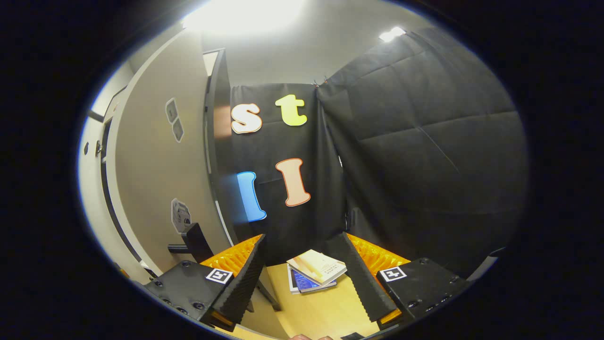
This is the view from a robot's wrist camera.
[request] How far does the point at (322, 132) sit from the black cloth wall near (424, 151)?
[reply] 67.5 cm
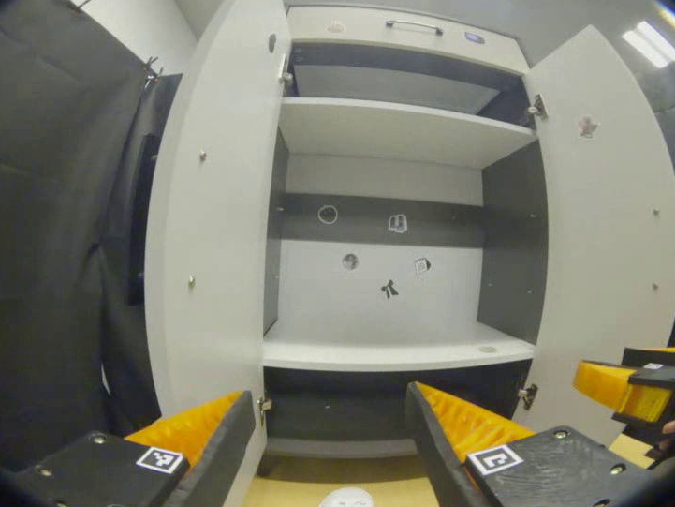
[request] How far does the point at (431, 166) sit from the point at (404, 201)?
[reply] 7.8 cm
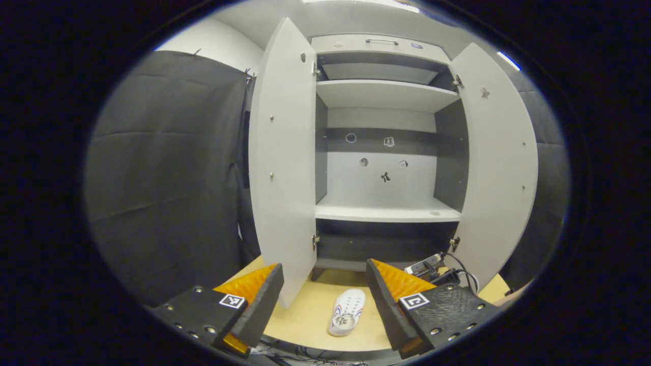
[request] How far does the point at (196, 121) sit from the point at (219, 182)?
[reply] 37.8 cm
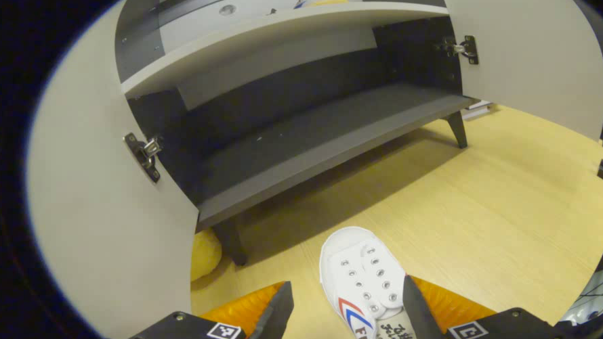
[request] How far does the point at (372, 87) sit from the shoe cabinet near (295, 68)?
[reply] 15.5 cm
